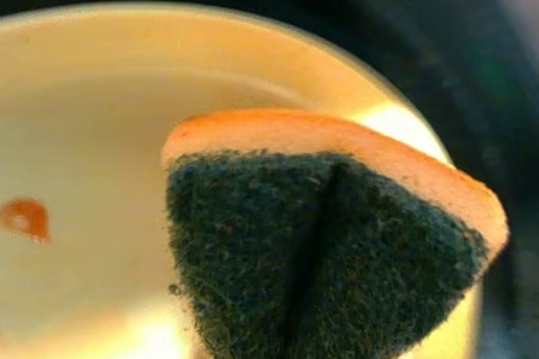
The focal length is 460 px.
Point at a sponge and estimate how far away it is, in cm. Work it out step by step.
Position in the image: (338, 236)
Edge pixels: (179, 127), (399, 354)
Apparent size = √((399 - 179)² + (354 - 127)²) = 316 px
True size ≈ 4.9 cm
Distance from the camera = focal length · true size / apparent size = 460 · 4.9 / 316 = 7.1 cm
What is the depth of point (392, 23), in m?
0.129
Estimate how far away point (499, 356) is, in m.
0.212
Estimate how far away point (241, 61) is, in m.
0.106
